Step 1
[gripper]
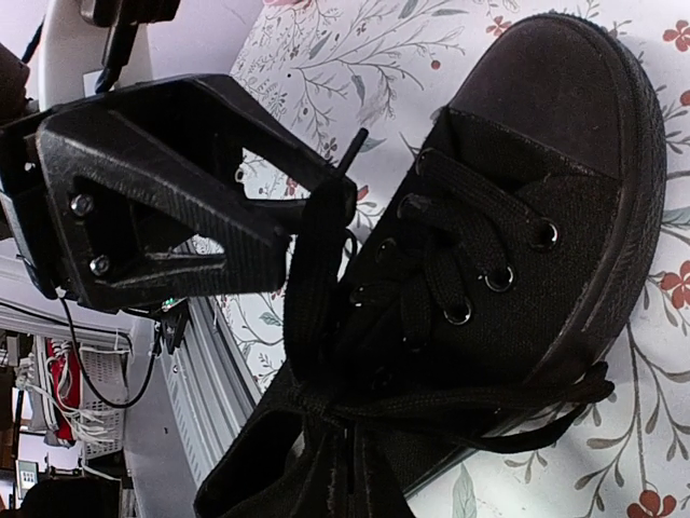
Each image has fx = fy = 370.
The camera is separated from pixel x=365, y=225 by 7.8 inches.
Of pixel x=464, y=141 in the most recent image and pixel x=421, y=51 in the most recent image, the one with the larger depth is pixel x=421, y=51 in the most recent image.
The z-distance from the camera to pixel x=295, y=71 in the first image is 12.4 inches.
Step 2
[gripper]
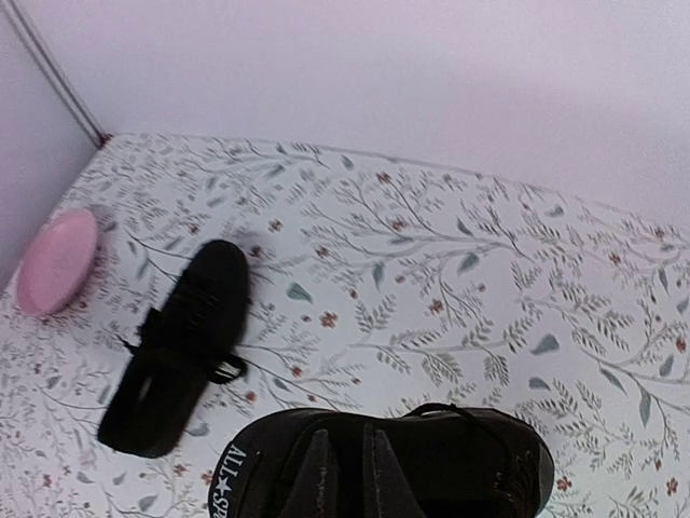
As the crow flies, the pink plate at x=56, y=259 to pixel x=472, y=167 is 25.4 inches.
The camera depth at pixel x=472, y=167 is 17.0 inches.
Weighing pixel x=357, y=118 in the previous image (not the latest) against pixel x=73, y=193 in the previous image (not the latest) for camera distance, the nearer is pixel x=73, y=193 in the previous image (not the latest).
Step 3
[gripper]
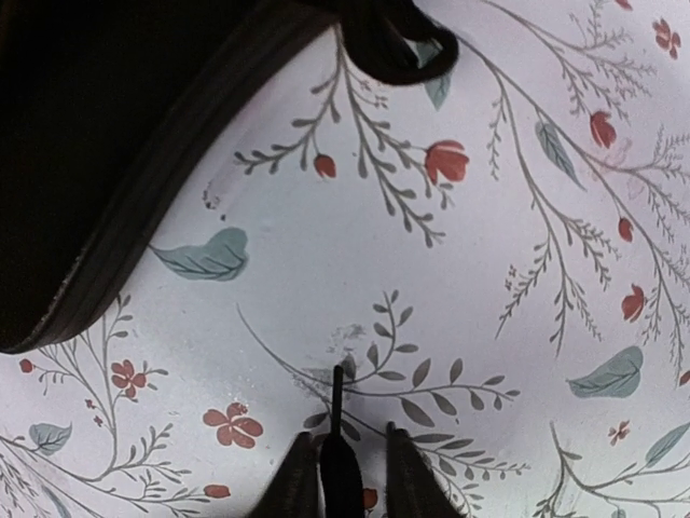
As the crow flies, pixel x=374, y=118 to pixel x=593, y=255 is 2.9 inches.
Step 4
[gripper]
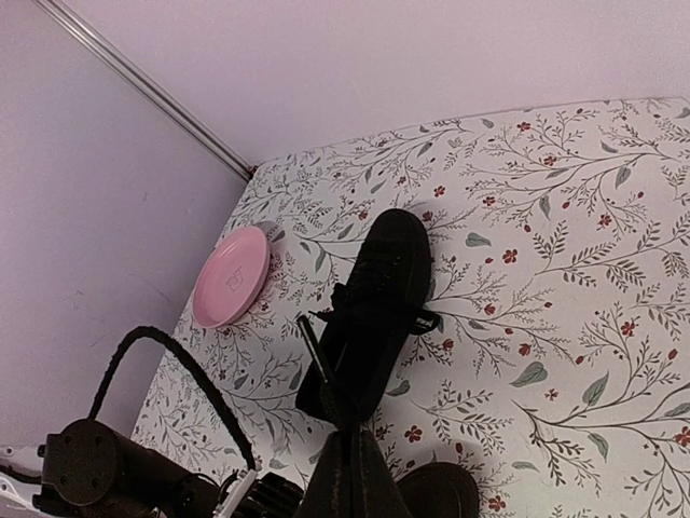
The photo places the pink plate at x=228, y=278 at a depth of 25.2 inches.
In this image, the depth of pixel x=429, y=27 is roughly 15.3 inches.
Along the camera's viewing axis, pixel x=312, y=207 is 23.9 inches out.
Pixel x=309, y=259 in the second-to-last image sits 3.6 inches from the camera.
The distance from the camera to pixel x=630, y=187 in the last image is 11.6 inches.
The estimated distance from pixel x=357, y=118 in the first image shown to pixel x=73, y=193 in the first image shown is 7.0 inches.
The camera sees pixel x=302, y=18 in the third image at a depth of 2.7 inches.
